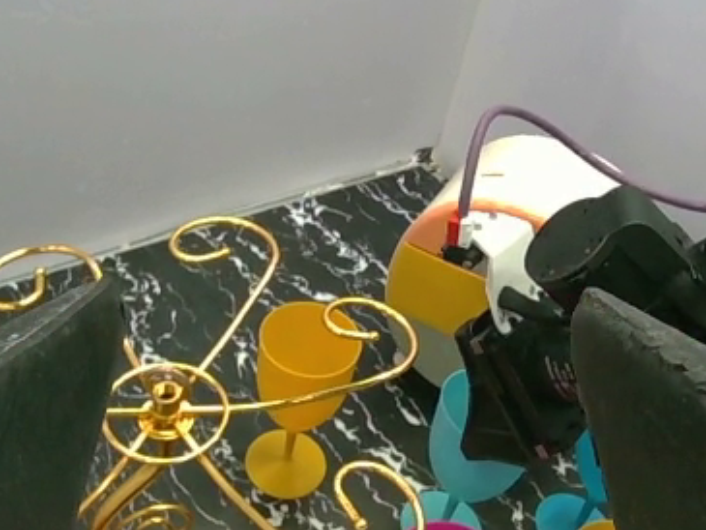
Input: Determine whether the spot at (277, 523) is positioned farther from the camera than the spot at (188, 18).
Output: no
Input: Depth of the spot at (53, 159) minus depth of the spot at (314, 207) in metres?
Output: roughly -0.232 metres
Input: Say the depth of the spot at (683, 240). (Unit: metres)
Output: roughly 0.392 metres
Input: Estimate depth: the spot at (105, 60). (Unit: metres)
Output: roughly 0.777 metres
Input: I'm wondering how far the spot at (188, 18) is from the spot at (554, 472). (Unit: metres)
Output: roughly 0.608 metres
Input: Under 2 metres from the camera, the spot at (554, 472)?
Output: yes
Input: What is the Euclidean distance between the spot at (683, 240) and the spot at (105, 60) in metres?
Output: roughly 0.611 metres
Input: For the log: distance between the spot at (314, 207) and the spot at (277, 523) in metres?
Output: roughly 0.476 metres
